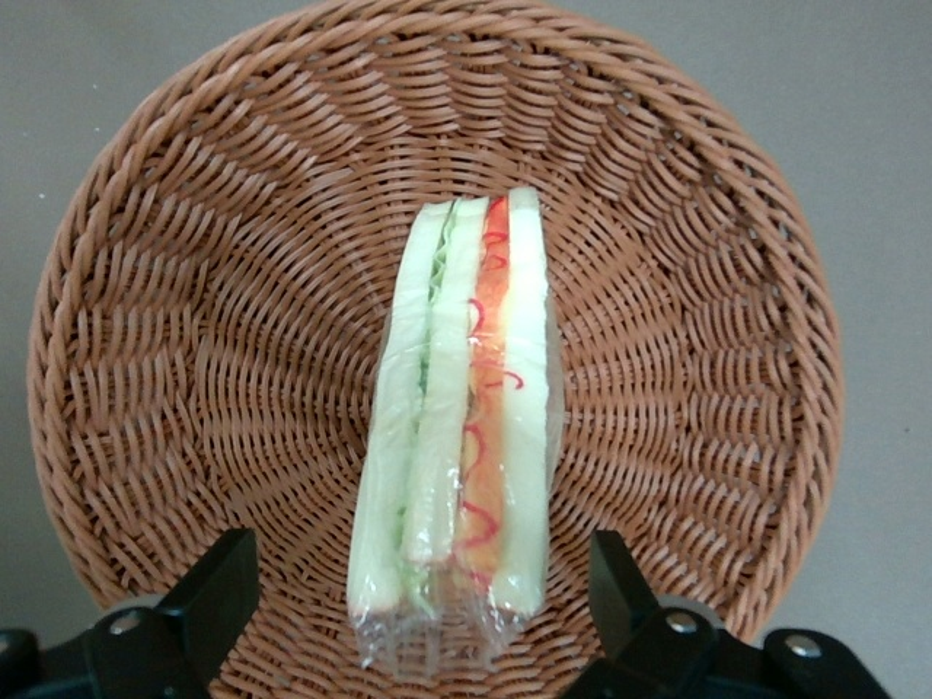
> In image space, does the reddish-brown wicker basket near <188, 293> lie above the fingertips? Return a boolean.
True
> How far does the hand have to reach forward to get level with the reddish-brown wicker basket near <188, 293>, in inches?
Roughly 3.4 inches
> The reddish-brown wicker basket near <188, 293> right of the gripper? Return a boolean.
False
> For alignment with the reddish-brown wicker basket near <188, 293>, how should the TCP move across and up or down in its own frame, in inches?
4.2 inches to the left, 2.6 inches up
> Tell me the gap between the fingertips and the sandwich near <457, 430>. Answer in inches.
Roughly 1.4 inches
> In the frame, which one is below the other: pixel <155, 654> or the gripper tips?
Pixel <155, 654>
